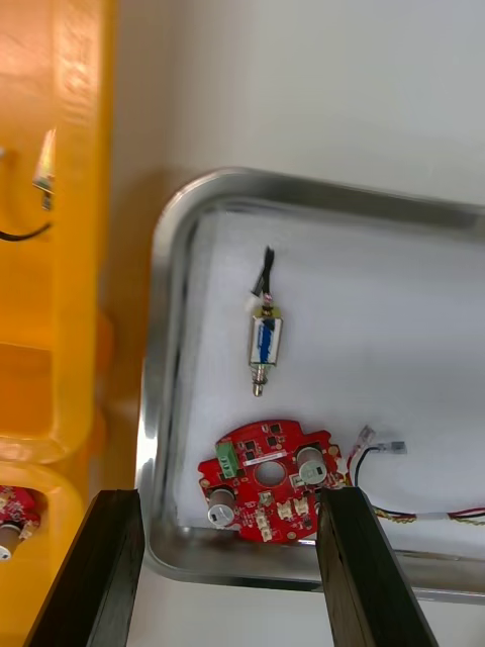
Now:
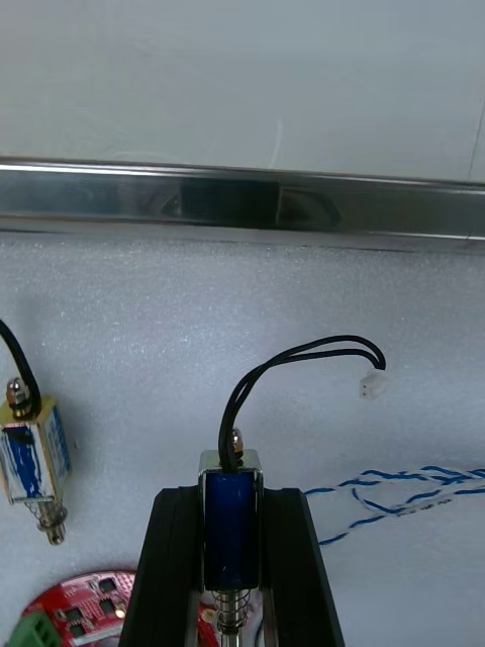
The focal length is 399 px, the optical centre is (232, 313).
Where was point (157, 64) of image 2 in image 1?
[378, 130]
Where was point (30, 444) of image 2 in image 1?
[272, 330]
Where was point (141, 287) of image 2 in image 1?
[340, 250]
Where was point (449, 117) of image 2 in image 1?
out of view
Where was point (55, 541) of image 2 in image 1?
[258, 393]
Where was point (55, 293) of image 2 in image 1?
[292, 248]
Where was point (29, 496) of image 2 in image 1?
[261, 362]
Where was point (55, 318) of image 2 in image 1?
[288, 263]
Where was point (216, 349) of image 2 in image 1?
[372, 290]
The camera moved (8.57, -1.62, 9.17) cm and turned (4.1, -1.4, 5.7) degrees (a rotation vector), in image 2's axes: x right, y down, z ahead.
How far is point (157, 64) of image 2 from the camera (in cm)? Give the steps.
Same point in image 1: (378, 130)
Lens distortion: small
Without the rotation = (378, 130) rotated by (-4.1, 1.4, -5.7) degrees = (367, 149)
Disparity in x = 367 − 157 = 210 px
Pixels from centre = 367 − 232 = 135 px
Depth = (focal length × move right − pixels from centre × move ahead) ÷ disparity = (399 × 8.57 − 135 × 9.17) ÷ 210 = (3419.43 − 1237.95) ÷ 210 = 2181.48 ÷ 210 = 10.4 cm
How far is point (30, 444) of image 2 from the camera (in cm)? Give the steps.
Same point in image 1: (272, 330)
Lens distortion: small
Without the rotation = (272, 330) rotated by (-4.1, 1.4, -5.7) degrees = (285, 354)
Disparity in x = 285 − 30 = 255 px
Pixels from centre = 285 − 232 = 53 px
Depth = (focal length × move right − pixels from centre × move ahead) ÷ disparity = (399 × 8.57 − 53 × 9.17) ÷ 255 = (3419.43 − 486.01) ÷ 255 = 2933.42 ÷ 255 = 11.5 cm
